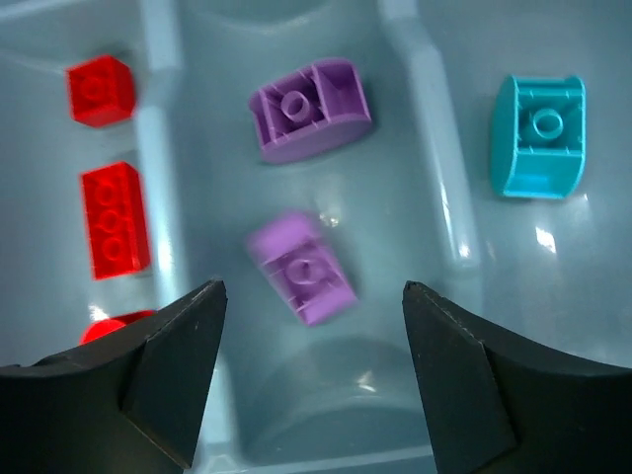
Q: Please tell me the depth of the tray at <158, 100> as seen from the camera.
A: Depth: 17.3 centimetres.
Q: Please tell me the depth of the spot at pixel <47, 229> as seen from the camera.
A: Depth: 22.9 centimetres.
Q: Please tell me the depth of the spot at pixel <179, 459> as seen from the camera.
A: Depth: 10.3 centimetres.
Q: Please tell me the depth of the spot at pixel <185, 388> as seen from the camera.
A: Depth: 10.7 centimetres.
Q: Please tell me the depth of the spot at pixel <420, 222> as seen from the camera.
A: Depth: 18.1 centimetres.
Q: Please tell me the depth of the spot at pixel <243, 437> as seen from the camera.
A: Depth: 18.4 centimetres.
